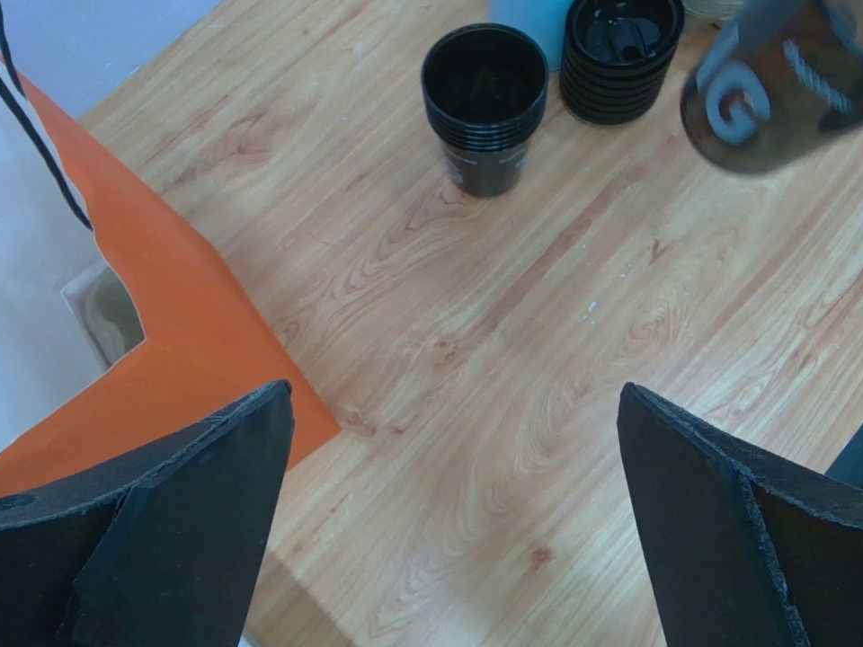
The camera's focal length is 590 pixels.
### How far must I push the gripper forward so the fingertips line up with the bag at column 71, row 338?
19.0 cm

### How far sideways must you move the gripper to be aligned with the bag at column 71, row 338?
29.0 cm left

